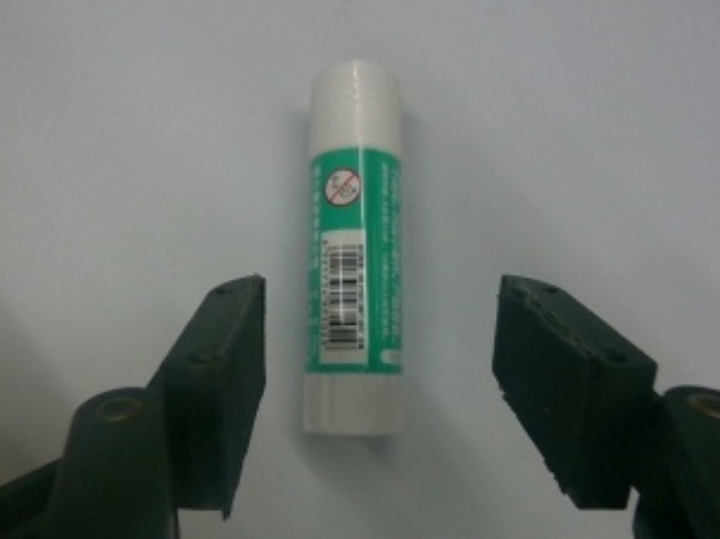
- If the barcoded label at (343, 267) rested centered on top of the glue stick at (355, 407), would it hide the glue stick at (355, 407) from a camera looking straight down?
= no
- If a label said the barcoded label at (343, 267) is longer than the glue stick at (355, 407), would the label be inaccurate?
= yes
